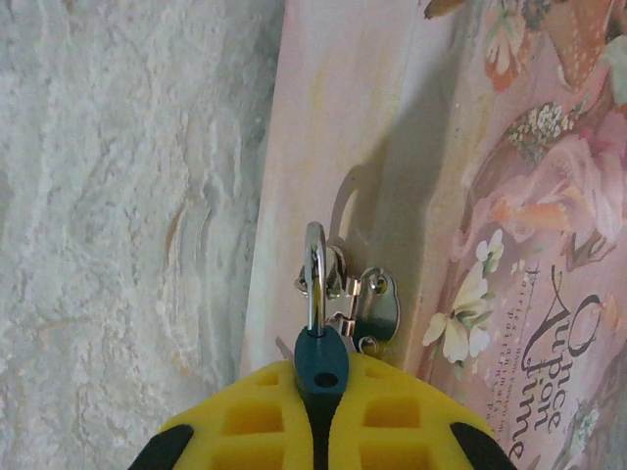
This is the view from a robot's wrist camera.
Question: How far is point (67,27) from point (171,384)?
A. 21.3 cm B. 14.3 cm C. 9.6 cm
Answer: B.

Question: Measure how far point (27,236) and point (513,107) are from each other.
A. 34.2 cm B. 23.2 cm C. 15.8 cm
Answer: C.

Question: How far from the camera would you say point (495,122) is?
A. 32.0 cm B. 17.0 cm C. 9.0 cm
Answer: C.

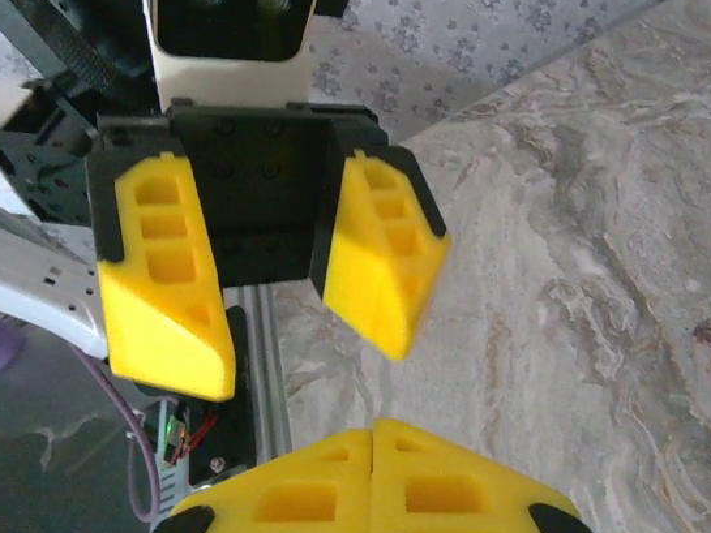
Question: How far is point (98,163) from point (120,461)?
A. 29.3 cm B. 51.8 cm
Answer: B.

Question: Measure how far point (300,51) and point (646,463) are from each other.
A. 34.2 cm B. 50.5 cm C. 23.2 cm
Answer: A.

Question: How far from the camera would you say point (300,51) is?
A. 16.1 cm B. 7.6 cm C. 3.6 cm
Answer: A.

